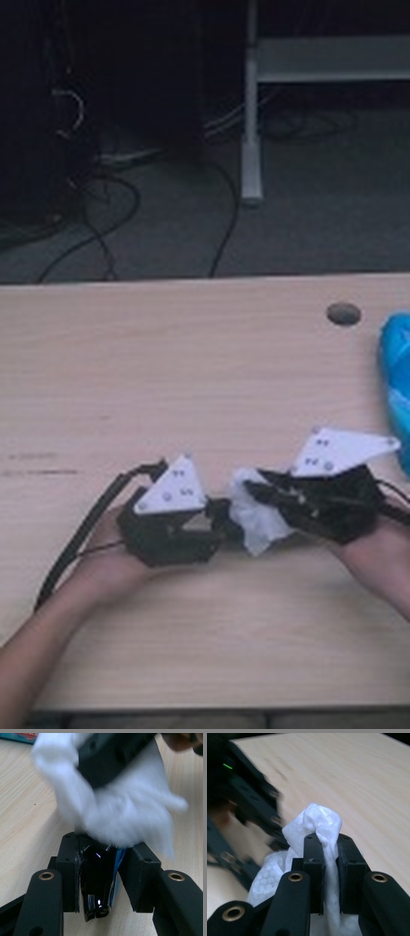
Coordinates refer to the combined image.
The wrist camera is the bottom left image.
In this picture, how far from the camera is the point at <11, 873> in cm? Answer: 13.8 cm
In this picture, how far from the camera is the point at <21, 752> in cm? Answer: 26.6 cm
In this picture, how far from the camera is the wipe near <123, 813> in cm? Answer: 8.6 cm
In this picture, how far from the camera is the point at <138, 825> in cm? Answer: 9.0 cm
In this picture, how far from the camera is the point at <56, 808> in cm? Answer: 19.0 cm
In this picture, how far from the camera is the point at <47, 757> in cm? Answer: 6.3 cm
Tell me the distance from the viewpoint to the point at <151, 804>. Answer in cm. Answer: 8.7 cm
